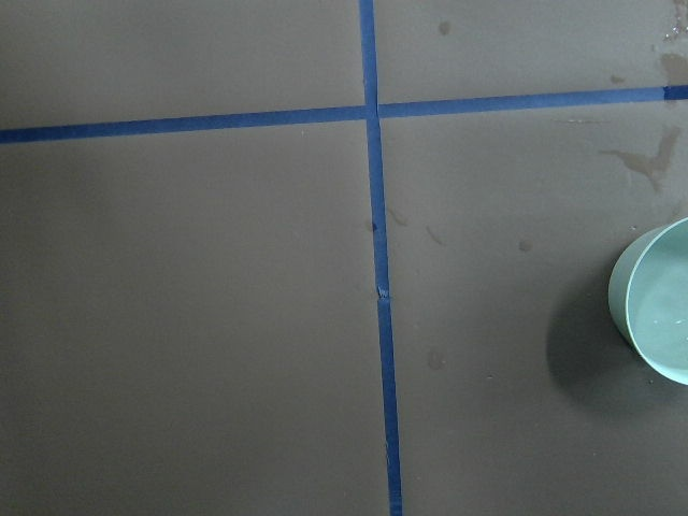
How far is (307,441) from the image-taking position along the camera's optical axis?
376 millimetres

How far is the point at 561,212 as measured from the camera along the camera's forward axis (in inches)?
14.28

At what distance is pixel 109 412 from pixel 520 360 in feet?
1.012

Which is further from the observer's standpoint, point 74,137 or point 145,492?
point 145,492

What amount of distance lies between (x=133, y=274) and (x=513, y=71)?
307 millimetres

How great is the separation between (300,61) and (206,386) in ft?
0.800

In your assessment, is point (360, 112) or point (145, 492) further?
point (145, 492)

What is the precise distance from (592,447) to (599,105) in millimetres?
254

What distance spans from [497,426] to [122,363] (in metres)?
0.283

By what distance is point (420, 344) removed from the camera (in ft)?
1.216

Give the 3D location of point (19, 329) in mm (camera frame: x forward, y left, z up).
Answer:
(364, 237, -50)

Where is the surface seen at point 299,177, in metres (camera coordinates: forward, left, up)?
(0.357, 0.032, 0.059)

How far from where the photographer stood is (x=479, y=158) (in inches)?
14.10

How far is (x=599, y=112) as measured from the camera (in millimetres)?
356

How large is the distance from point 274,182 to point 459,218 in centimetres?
13.6

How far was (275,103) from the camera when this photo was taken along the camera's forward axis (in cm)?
35.2

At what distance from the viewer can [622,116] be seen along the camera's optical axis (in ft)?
1.170

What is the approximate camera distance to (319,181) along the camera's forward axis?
35.8cm

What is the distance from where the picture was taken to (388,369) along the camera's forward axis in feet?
1.221

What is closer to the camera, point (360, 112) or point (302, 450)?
point (360, 112)

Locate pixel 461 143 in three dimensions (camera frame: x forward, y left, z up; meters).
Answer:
(0.357, -0.084, 0.084)
